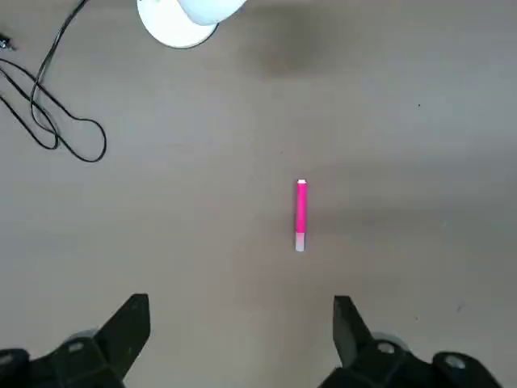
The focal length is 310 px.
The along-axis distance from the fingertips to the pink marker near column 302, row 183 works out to 416 mm.
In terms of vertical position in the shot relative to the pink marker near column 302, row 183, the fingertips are further down.
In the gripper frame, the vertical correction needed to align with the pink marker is 25 mm up.
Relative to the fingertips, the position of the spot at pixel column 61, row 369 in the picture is lower.
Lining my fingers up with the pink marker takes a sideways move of 77 mm right.
